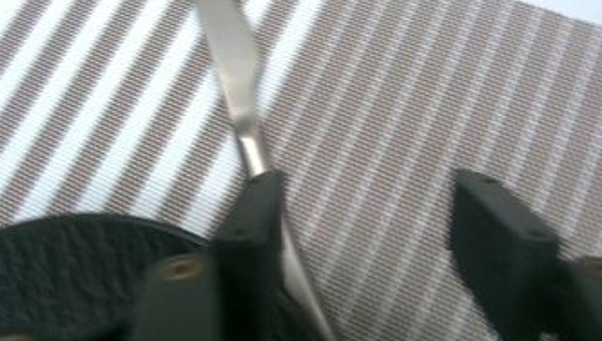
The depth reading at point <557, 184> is 14.4 centimeters.
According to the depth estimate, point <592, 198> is 14.1 centimeters from the camera.
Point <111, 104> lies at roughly 17.9 centimeters from the camera.
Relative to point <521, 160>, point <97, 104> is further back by 3.2 centimeters.
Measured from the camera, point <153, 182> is 16.7 centimeters away.
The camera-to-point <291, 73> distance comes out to 17.0 centimeters.
